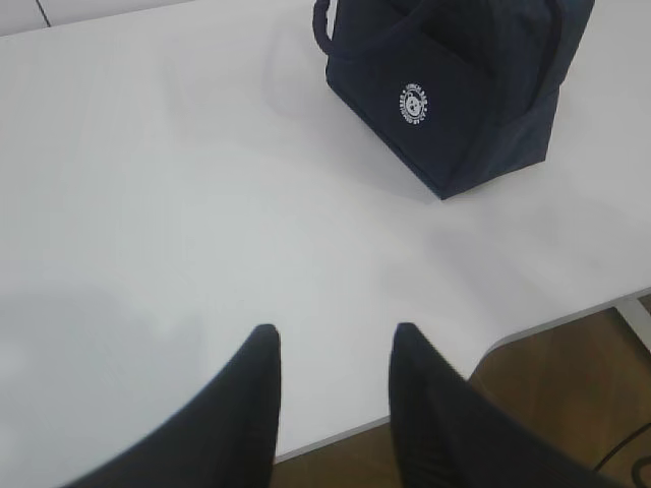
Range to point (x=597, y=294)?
40.1 centimeters
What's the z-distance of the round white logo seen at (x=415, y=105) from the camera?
42.9 centimeters
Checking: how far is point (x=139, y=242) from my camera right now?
43.9 centimeters
